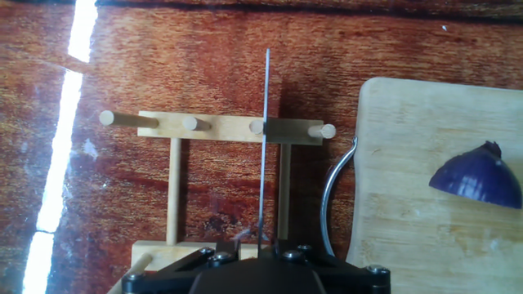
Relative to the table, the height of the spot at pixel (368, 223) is 1.6 cm.
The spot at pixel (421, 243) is 1.7 cm above the table.
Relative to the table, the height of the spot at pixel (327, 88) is 0.0 cm.
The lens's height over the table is 32.6 cm.
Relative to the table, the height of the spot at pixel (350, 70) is 0.0 cm.
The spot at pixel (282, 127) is 1.7 cm above the table.
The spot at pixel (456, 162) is 2.6 cm above the table.
